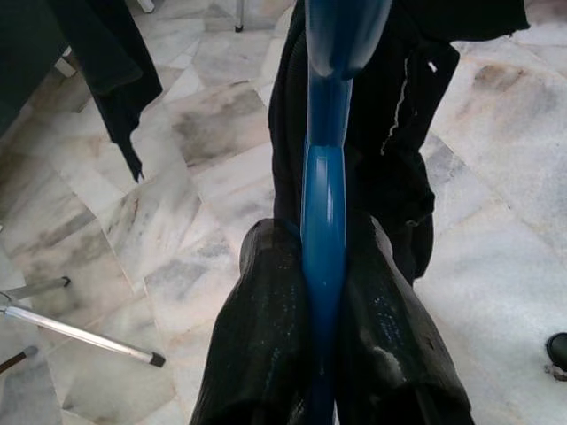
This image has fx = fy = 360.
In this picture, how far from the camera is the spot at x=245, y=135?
1047 mm
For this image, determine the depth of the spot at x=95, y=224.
1096 mm
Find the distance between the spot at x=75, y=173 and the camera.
1228 mm
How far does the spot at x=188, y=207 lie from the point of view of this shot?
1006 mm
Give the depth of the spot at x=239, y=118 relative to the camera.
1084 mm
